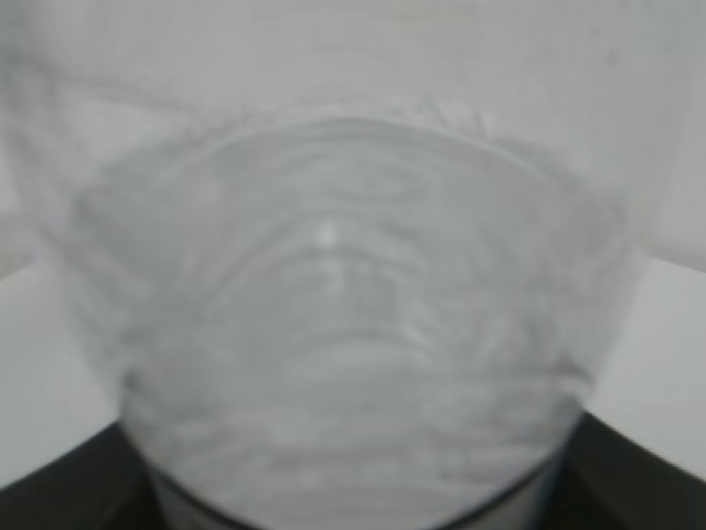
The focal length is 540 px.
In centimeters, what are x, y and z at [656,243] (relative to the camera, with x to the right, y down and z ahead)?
(19.9, -0.1, 36.1)

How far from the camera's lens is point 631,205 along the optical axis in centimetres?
35.7

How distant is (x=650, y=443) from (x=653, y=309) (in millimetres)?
97

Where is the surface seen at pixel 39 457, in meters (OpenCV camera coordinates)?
(-0.145, 0.097, 0.250)

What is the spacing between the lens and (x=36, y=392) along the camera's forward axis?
28.2 cm

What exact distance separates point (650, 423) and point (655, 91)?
0.605 ft

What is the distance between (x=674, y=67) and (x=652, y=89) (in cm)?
1.6

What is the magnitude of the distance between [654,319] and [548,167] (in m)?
0.12

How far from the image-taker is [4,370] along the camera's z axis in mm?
296

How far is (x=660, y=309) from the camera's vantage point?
31.8 cm

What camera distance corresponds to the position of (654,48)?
0.30 m

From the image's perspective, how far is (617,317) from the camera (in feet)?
1.03

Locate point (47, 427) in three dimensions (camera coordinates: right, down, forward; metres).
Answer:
(-0.148, 0.088, 0.263)

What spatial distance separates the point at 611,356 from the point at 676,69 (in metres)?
0.16

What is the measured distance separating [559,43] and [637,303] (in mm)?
161

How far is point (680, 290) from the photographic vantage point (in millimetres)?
331

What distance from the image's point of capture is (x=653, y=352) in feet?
0.95

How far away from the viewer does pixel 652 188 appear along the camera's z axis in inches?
13.49
